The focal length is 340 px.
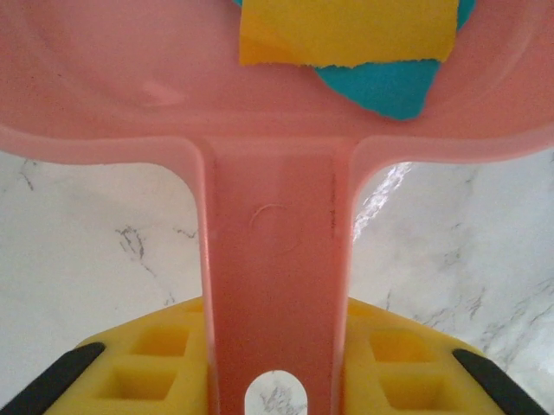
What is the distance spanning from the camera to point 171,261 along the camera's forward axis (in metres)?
0.122

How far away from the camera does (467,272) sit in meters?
0.134

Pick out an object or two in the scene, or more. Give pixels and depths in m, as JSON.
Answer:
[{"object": "pink dustpan", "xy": [130, 78], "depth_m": 0.088}, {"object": "yellow scrap", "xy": [346, 30], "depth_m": 0.078}]

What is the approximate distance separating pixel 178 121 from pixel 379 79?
0.170 feet

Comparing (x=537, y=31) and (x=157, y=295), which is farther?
(x=157, y=295)

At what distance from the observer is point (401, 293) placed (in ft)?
0.447

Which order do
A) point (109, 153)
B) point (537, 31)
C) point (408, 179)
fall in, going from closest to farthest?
point (109, 153)
point (537, 31)
point (408, 179)

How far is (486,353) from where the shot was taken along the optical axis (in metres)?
0.155

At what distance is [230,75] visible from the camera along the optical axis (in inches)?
3.47

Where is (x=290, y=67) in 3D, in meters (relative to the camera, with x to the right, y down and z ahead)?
(0.004, -0.036, 0.088)

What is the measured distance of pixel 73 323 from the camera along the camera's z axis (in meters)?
0.131

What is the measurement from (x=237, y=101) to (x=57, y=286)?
9.7 cm

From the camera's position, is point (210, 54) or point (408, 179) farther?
point (408, 179)

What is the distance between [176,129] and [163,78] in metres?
0.014

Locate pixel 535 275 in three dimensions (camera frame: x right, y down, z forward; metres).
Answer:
(0.106, 0.028, 0.137)

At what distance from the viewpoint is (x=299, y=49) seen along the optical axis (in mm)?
81

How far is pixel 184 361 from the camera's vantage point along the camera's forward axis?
0.061 meters

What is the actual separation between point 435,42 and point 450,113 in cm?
1.7
